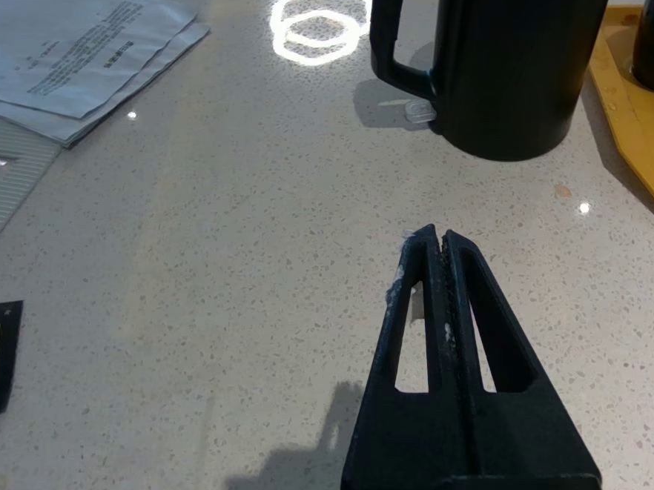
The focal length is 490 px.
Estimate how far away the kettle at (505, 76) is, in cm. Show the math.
Physical span ≈ 16.5 cm
Edges: (377, 76), (583, 76)
Span in pixels = 583 − 377 = 206 px
Depth = focal length × physical span ÷ span in pixels = 490 × 16.5 ÷ 206 = 39.2 cm
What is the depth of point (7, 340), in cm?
33.6
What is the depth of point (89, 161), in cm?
42.7
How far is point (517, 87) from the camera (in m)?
0.37
